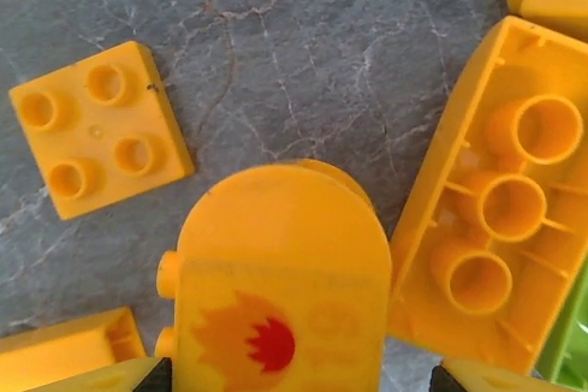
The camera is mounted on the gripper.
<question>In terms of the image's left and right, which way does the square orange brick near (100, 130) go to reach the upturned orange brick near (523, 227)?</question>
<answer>right</answer>
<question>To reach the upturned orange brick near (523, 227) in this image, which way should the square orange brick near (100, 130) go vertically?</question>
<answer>down</answer>
